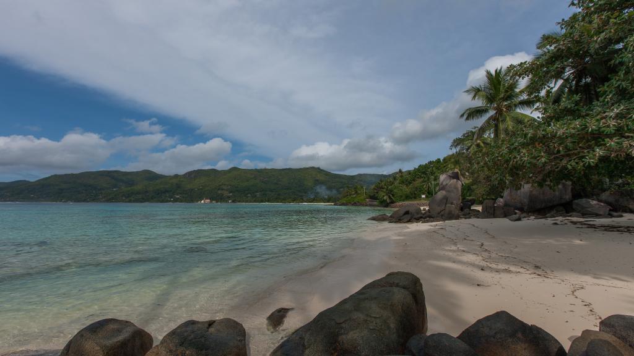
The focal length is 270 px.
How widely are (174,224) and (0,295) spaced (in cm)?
2302

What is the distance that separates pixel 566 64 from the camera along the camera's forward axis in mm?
11242

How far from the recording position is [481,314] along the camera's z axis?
181 inches

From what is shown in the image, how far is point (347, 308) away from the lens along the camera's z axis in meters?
3.53

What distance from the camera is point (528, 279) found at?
6105mm

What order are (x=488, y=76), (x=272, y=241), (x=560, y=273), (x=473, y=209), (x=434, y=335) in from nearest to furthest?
(x=434, y=335)
(x=560, y=273)
(x=272, y=241)
(x=488, y=76)
(x=473, y=209)

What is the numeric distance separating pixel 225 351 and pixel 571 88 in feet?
59.1

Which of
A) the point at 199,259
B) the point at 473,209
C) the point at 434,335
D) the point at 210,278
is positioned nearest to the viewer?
the point at 434,335

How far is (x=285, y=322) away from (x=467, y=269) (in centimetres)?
532

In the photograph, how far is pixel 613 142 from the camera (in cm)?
759

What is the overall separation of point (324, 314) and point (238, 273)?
601cm

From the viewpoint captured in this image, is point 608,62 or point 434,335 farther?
point 608,62

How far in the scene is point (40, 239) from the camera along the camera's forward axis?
17297mm

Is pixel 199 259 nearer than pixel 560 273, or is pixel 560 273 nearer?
pixel 560 273

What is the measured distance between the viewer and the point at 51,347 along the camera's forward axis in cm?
455

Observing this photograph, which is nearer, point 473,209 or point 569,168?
point 569,168

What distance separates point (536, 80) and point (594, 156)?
560 cm

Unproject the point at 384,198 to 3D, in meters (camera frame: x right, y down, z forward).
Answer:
(19.16, 5.86, 77.19)

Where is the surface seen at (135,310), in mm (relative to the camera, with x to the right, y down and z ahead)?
(-4010, 2931, 6027)

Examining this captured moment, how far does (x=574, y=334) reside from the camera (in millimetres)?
3727

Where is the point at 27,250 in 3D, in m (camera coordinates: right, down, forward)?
(-14.23, 3.58, 13.43)

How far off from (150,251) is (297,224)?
16.6 m

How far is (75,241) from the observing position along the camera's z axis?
54.2ft
